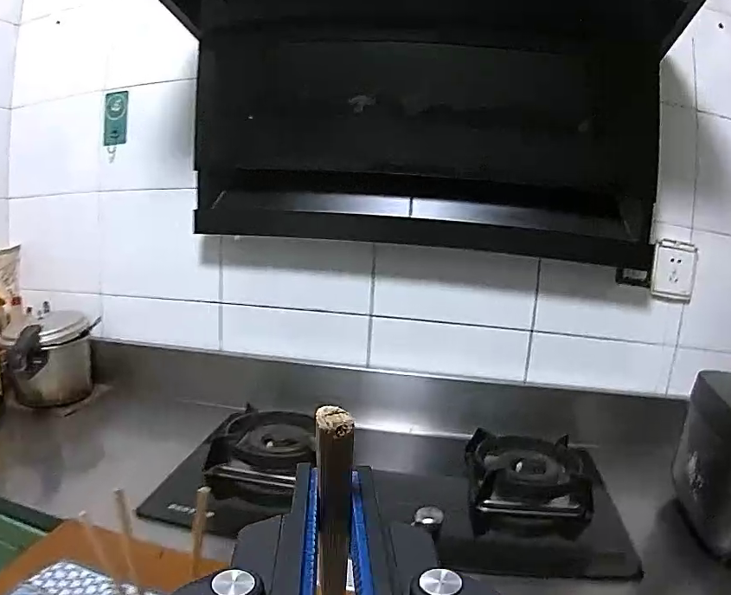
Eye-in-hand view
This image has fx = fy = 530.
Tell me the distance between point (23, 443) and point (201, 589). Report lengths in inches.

Approx. 40.6 in

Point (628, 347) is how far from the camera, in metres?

Approx. 1.006 m

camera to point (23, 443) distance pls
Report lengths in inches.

Approx. 33.5 in

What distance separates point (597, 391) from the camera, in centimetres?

Approx. 100.8 cm

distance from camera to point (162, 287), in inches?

Approx. 45.0 in

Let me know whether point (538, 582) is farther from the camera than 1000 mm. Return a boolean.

False

